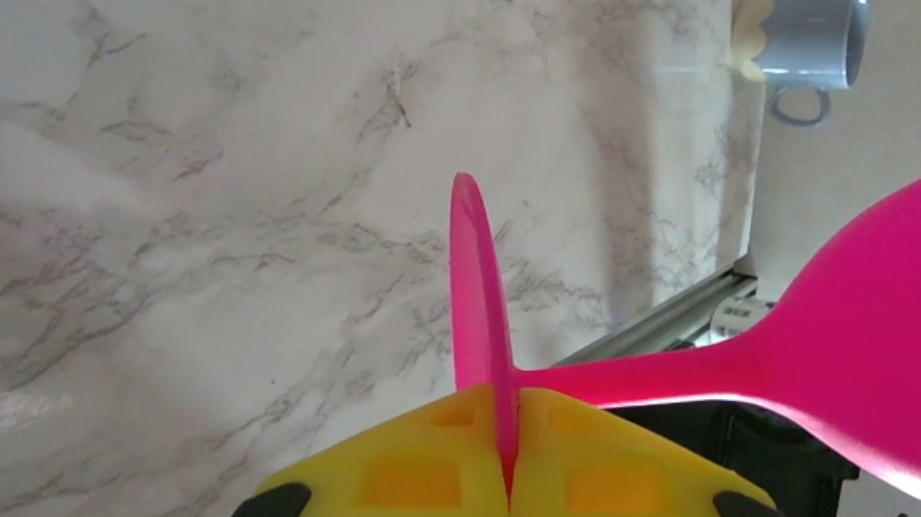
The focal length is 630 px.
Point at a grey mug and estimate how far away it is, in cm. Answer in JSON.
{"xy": [800, 31], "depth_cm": 50.1}
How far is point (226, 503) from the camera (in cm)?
22.0
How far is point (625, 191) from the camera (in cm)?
43.0
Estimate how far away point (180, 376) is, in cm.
19.9
